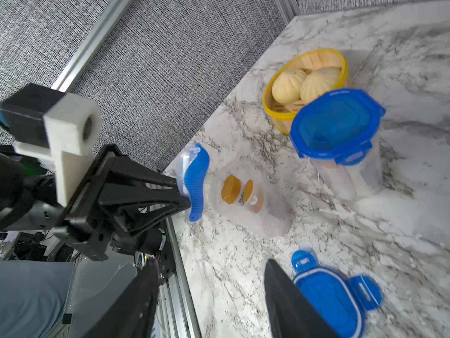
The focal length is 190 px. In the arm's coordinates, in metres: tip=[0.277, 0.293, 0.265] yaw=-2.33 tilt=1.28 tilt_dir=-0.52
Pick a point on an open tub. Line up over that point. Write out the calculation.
Open tub: pixel (274, 219)
Where the gripper would land: (334, 317)
Offset right in the image ≈ -0.029 m
Offset up in the image ≈ 0.110 m
Image right, in the arm's axes = (cos(yaw), sin(yaw)) = (cos(-2.33), sin(-2.33)) = (-0.688, -0.725)
Image up, in the arm's axes = (-sin(yaw), cos(yaw)) = (0.725, -0.688)
Move = offset right * image right + offset up * image up = -0.029 * (-0.688, -0.725) + 0.110 * (0.725, -0.688) = (0.100, -0.055) m
New position = tip + move = (0.277, 0.293) + (0.100, -0.055) = (0.377, 0.238) m
Distance to move = sqrt(0.100^2 + (-0.055)^2) = 0.114 m
Lined up before moving (within 0.02 m)? 0.114 >= 0.02, so no
